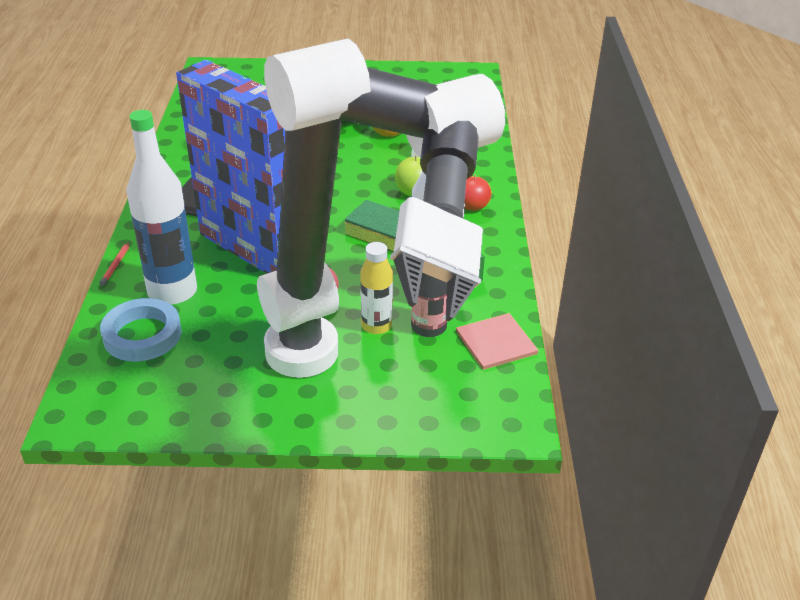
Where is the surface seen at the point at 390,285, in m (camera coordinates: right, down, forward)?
(-0.014, -0.021, 1.329)

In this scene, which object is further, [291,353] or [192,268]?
[192,268]

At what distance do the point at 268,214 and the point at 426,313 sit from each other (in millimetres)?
282

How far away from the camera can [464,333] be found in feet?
4.479

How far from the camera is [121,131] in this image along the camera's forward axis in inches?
139.17

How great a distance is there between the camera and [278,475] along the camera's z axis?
226.4 centimetres

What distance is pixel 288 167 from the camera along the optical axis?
105.2cm

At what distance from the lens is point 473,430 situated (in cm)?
122.8

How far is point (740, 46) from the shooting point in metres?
4.207

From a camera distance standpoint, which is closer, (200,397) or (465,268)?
(465,268)

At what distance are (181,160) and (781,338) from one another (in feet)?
5.947

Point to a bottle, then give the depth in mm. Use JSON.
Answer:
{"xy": [430, 308], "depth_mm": 1334}

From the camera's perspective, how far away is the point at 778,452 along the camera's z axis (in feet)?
7.692

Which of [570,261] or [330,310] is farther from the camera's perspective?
[570,261]

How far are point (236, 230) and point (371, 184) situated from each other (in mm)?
311

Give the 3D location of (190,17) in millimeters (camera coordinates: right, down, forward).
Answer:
(-982, -1324, 4364)

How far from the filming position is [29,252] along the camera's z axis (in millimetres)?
2940

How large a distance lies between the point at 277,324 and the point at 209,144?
0.337 m
